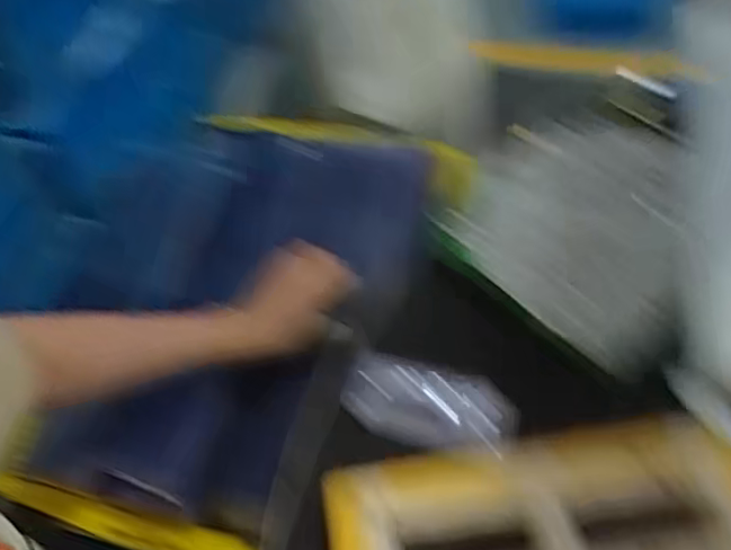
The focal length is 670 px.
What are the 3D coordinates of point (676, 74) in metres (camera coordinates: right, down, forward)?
(0.713, -0.459, 1.546)

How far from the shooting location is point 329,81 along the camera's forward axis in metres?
1.046

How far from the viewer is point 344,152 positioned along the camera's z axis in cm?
79.2

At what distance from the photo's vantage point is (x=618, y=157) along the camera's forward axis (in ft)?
1.847

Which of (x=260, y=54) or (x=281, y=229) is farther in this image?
(x=260, y=54)

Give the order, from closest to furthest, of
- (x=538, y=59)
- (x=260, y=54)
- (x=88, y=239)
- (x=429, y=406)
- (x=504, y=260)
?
(x=429, y=406) → (x=504, y=260) → (x=88, y=239) → (x=260, y=54) → (x=538, y=59)

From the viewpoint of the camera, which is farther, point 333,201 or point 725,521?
point 333,201

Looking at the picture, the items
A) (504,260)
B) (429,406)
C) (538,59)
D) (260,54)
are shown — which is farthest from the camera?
(538,59)

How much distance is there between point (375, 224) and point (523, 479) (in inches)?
13.43

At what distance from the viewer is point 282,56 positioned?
1.002m

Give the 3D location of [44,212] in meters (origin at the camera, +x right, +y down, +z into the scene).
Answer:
(-0.335, -0.065, 0.698)

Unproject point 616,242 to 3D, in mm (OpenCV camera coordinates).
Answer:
(192, -25, 515)

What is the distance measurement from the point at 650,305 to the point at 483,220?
154mm

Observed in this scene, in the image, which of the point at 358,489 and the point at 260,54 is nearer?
the point at 358,489

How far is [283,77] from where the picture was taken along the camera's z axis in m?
1.062

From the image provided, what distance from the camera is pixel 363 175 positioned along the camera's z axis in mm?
767

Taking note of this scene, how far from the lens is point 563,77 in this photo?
1453 mm

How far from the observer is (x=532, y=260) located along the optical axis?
543 millimetres

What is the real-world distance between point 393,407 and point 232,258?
1.131 ft

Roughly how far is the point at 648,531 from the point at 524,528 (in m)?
0.076

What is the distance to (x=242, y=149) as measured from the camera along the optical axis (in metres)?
0.803

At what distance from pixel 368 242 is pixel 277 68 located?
17.74 inches

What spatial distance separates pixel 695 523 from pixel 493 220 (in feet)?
0.902
